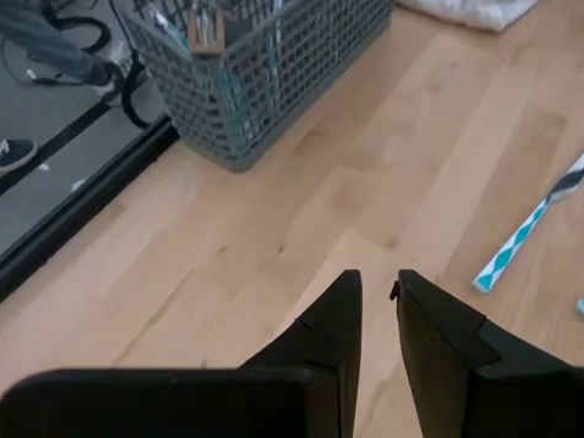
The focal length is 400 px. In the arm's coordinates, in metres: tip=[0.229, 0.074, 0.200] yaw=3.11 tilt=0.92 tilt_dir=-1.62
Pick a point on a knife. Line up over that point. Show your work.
Knife: at (566, 186)
Going straight down, the gripper lands at: (352, 404)
Offset right in the picture ≈ 0.212 m
Offset up in the picture ≈ 0.197 m
Picture right, in the arm's axes = (cos(yaw), sin(yaw)) = (cos(3.11), sin(3.11)) = (-1.000, 0.032)
Picture up, in the arm's axes = (-sin(yaw), cos(yaw)) = (-0.032, -1.000)
Move = offset right × picture right + offset up × picture up = 0.212 × (-1.000, 0.032) + 0.197 × (-0.032, -1.000) = (-0.218, -0.190) m
Target = tip + move = (0.229, 0.074) + (-0.218, -0.190) = (0.011, -0.116) m
Distance to move = √((-0.218)² + (-0.190)²) = 0.289 m
Already lined up (within 0.02 m)? 0.289 ≥ 0.02, so no
